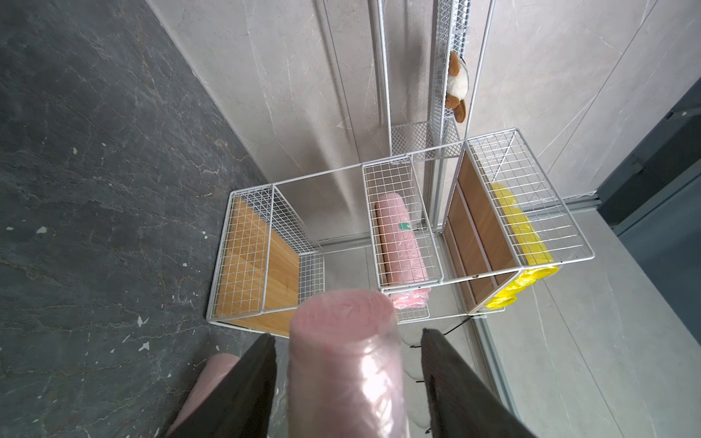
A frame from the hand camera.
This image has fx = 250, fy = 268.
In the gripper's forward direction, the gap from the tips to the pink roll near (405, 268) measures 19.0 cm.
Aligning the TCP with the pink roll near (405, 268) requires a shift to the right.
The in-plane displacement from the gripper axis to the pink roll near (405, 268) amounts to 7.2 cm to the right and 11.9 cm down.
